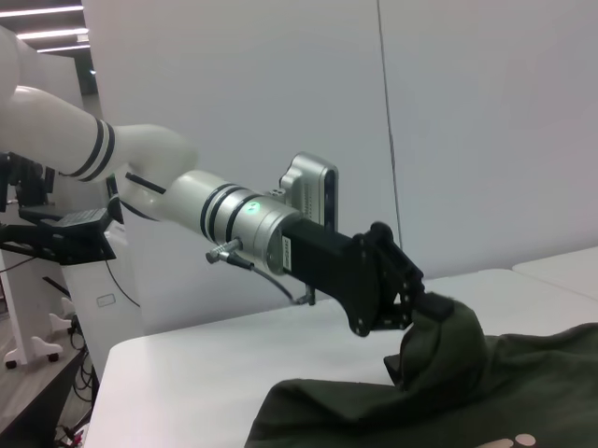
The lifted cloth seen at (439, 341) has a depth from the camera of 17.5 inches.
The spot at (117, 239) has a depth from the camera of 65.3 inches.
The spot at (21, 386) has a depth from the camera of 114.7 inches.
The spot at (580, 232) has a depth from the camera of 38.3 inches.
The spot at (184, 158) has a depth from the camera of 23.6 inches.
